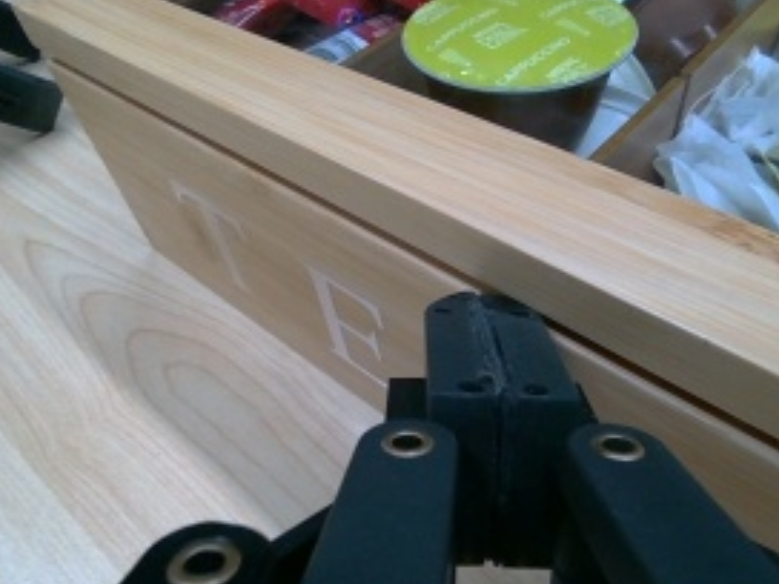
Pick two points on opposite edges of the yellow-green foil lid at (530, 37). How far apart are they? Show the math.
True size ≈ 5.2 cm
Edge pixels: (405, 37), (637, 37)
Size in the image = 637 - 405 = 232 px
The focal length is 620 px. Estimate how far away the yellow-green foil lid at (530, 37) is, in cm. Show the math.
Depth = focal length × true size / size in the image = 620 × 5.2 / 232 = 13.9 cm
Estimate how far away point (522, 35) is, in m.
0.137
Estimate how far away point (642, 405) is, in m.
0.093
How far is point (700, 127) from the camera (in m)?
0.139
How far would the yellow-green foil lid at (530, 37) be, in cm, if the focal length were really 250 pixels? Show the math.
Depth = focal length × true size / size in the image = 250 × 5.2 / 232 = 5.6 cm
